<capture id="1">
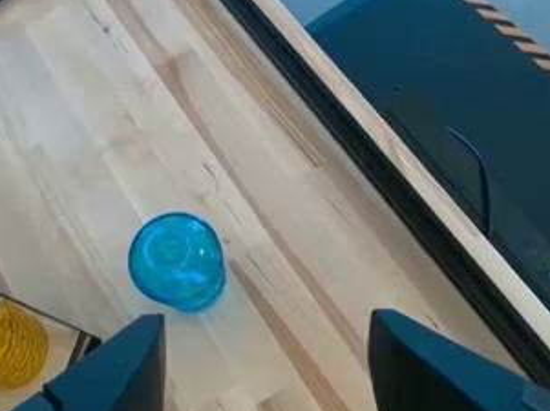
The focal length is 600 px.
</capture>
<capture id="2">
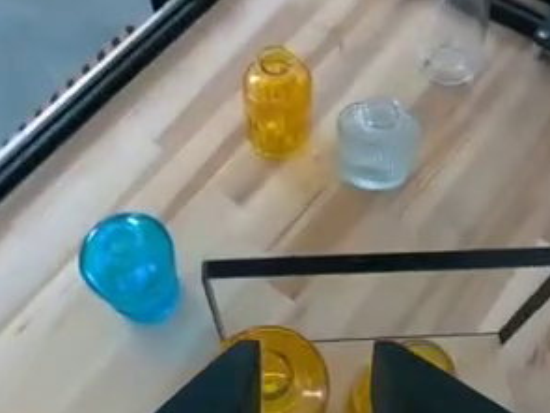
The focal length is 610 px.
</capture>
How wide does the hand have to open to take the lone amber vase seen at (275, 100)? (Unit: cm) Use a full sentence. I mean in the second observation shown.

The width of the lone amber vase seen at (275, 100) is 6 centimeters.

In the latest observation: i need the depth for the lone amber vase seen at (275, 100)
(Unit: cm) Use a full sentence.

The z-distance from the camera to the lone amber vase seen at (275, 100) is 50 centimeters.

